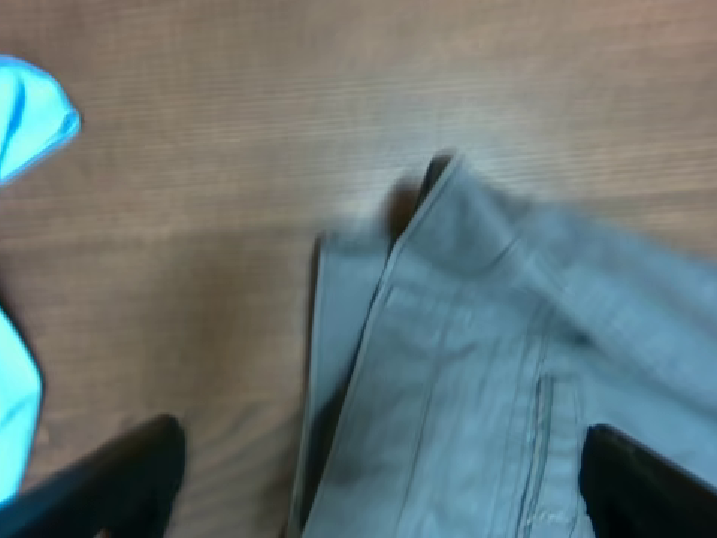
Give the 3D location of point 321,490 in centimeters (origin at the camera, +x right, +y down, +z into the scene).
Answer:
(-1.9, 11.4, 25.1)

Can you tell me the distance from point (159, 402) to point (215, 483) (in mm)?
50

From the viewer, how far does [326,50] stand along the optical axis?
0.257 m

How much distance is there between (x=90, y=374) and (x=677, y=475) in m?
0.258

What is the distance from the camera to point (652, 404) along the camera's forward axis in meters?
0.256

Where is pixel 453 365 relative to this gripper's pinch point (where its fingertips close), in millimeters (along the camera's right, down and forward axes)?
(46, 17, 159)

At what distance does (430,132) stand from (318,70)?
0.220ft

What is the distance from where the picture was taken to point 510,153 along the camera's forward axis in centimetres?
25.8

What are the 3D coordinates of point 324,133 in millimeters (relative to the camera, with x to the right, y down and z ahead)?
(-17, -71, 256)

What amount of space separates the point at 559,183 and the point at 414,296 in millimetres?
101

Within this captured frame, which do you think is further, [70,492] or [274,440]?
[274,440]

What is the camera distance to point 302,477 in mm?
250

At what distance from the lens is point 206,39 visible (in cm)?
25.5

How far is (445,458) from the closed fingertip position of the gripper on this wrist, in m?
0.176

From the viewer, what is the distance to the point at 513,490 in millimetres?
254

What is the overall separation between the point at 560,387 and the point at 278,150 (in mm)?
196

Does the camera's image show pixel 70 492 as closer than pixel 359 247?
Yes

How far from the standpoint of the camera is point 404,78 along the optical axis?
0.257m

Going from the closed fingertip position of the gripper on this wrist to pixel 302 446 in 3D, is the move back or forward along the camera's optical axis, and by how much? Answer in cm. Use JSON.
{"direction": "forward", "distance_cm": 15.6}

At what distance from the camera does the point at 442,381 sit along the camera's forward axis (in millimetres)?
254

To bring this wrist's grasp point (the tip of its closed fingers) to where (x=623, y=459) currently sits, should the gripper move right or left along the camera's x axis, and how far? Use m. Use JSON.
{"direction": "right", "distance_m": 0.039}

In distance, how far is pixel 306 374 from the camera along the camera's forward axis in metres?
0.253

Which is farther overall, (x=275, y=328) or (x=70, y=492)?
(x=275, y=328)

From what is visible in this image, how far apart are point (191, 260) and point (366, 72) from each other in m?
0.134

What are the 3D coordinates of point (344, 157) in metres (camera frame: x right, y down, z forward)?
(-0.007, -0.058, 0.256)
